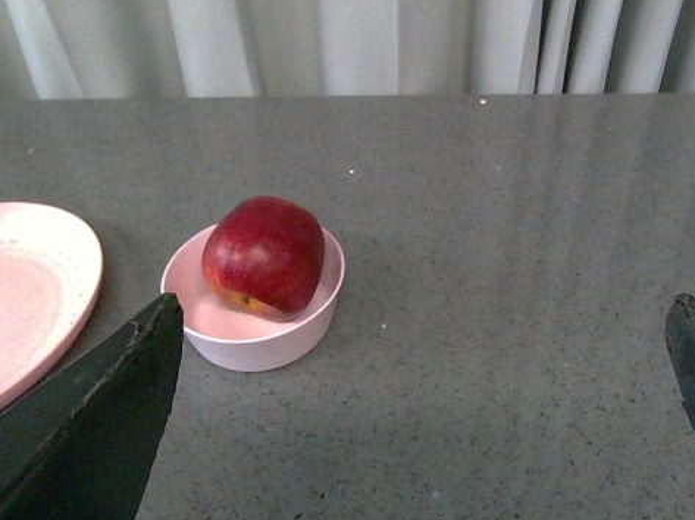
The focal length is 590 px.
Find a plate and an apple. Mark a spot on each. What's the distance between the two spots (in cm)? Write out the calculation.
Plate: pixel (2, 275), depth ≈ 45.4 cm
Apple: pixel (263, 253), depth ≈ 36.5 cm
Gap in the image plane ≈ 22.4 cm
Depth gap = 45.4 - 36.5 = 8.9 cm
Total distance = sqrt(gap in the image plane^2 + depth gap^2) = sqrt(22.4^2 + 8.9^2) = 24.1 cm
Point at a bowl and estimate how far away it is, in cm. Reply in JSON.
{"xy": [221, 344], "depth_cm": 34.5}
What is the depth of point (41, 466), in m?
0.06
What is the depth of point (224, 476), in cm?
32.0
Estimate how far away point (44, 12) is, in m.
0.67
